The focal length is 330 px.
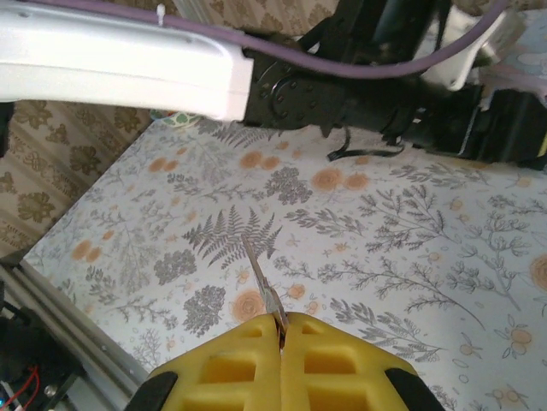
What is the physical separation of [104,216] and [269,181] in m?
0.326

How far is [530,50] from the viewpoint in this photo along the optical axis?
1.504ft

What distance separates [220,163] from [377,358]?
0.526 meters

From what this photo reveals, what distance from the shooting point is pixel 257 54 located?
22.2cm

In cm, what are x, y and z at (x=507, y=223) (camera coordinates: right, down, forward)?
(22.6, 1.8, 32.3)

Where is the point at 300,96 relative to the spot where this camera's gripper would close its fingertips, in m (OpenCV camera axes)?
(0.017, -0.115, 0.150)

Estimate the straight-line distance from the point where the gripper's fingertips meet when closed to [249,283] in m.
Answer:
0.308

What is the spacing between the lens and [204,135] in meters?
0.647

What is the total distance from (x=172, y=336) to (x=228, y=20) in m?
0.788

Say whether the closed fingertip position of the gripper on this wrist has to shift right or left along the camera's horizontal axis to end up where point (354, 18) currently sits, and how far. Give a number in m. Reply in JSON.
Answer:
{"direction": "right", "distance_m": 0.055}

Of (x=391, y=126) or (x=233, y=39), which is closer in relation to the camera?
(x=233, y=39)

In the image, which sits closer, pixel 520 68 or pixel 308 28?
pixel 520 68

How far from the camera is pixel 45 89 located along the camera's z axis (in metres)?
0.204

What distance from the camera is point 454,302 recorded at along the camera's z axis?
29.7 cm

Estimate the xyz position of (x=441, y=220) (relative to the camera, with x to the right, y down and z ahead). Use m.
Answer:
(0.175, 0.016, 0.352)

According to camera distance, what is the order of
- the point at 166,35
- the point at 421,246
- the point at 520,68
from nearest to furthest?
1. the point at 166,35
2. the point at 421,246
3. the point at 520,68

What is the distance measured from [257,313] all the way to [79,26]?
29.8cm

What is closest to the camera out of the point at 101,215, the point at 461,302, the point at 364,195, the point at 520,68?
the point at 461,302

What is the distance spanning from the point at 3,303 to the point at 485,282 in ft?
1.836

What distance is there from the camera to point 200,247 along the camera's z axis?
0.463 metres

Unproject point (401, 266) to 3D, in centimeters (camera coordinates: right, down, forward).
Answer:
(12.7, 6.2, 33.7)

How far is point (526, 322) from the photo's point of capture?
10.56 inches

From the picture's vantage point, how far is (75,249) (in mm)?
575

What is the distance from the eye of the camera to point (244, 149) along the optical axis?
0.569 metres

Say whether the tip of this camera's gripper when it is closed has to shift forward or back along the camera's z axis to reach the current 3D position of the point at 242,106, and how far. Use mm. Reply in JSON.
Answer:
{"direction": "forward", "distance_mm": 147}

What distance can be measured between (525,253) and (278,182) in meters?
0.300

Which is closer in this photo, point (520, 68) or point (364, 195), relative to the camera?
point (364, 195)
